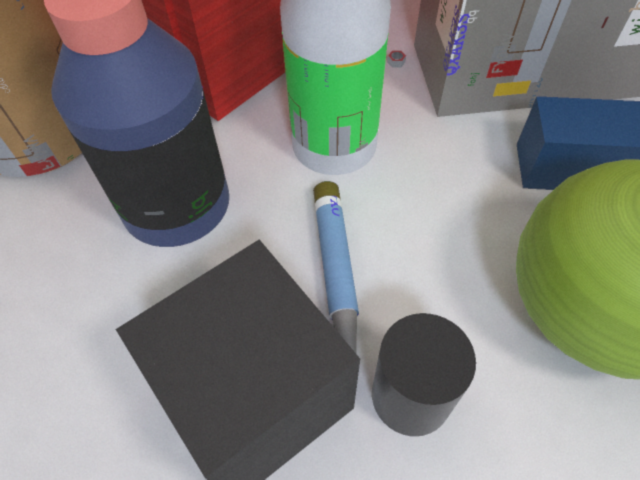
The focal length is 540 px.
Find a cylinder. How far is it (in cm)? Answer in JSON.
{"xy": [421, 373], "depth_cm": 18.0}
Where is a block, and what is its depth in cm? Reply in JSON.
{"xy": [244, 366], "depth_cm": 16.9}
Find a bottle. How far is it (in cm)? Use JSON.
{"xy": [139, 119], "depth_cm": 19.4}
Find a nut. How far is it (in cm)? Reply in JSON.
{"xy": [394, 58], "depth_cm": 33.2}
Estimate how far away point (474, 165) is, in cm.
28.5
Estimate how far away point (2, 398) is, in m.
0.223
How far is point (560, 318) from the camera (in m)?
0.191
